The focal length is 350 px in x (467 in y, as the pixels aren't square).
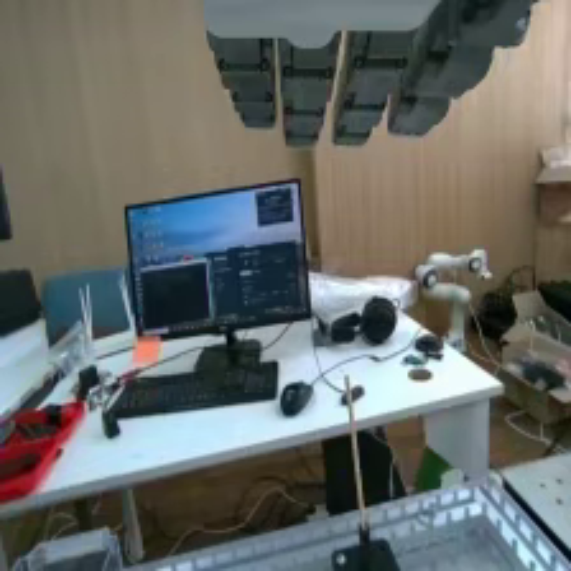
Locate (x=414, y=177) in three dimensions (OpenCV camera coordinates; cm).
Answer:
(97.3, -62.9, 271.1)

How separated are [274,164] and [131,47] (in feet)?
3.825

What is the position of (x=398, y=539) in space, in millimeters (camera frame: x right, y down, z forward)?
(133, 233, 421)

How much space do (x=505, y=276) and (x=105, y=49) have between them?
11.022ft

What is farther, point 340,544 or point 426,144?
point 426,144

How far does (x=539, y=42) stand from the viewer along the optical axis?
8.942 feet

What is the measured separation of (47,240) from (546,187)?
3883mm

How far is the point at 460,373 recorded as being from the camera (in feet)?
2.810

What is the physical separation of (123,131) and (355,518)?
2623mm

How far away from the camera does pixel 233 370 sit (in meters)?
1.003

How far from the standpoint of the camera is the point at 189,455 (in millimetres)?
726

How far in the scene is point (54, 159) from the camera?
8.063ft

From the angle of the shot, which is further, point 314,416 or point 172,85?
point 172,85

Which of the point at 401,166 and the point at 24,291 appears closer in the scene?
the point at 24,291

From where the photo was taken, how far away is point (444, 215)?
2.782 m

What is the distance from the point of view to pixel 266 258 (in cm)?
106.9

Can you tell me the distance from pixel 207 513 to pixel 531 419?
1.833 meters

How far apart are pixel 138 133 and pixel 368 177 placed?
1707 millimetres

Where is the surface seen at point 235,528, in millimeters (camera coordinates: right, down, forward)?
(-243, 837, 1577)

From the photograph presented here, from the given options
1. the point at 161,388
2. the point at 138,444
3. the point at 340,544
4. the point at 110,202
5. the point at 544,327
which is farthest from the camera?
the point at 110,202

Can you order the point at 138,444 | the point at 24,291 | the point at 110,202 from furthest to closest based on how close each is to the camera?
the point at 110,202
the point at 24,291
the point at 138,444

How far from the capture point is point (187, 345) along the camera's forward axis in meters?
1.244

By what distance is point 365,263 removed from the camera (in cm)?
273.8
